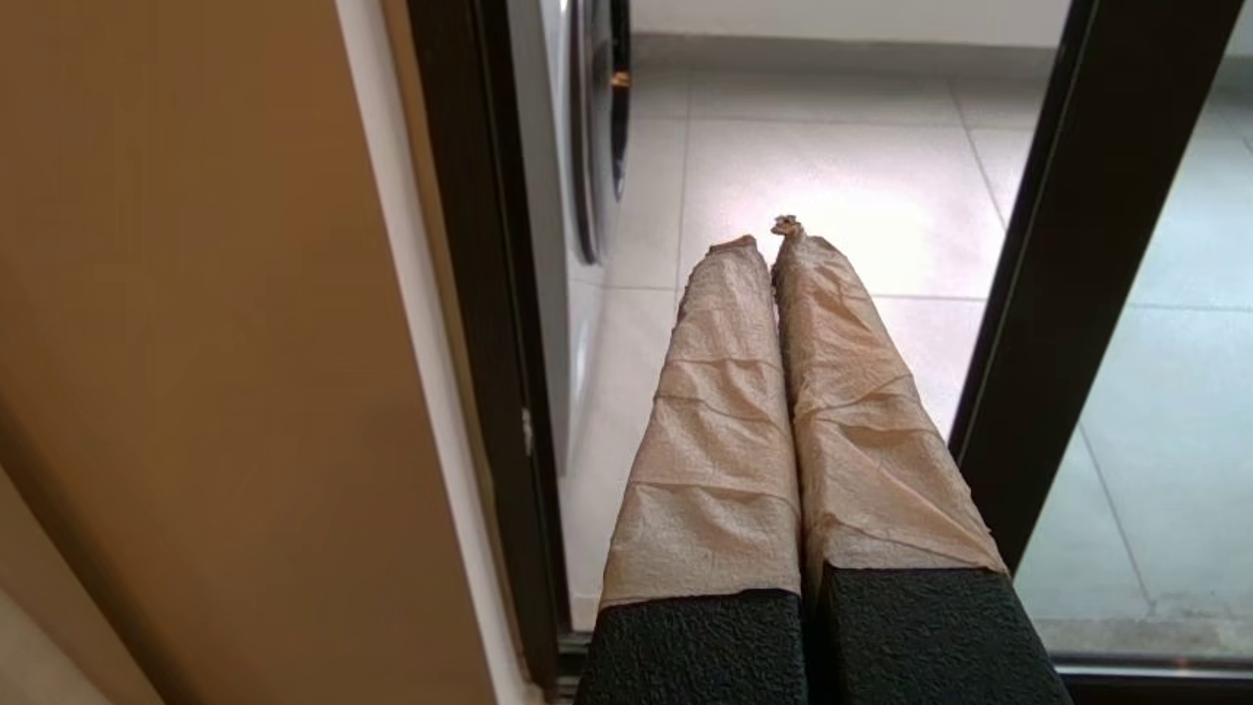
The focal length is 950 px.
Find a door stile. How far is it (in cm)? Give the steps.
Position in the image: (1108, 179)
Endpoints: (1036, 125), (1173, 178)
Size in the image = √((1173 - 1036)² + (178 - 125)²) = 147 px
Real size ≈ 8.7 cm
Depth = focal length × real size / size in the image = 950 × 8.7 / 147 = 56.2 cm
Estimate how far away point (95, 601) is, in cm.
86.3
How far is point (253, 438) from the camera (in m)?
0.684
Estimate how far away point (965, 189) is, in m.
1.909
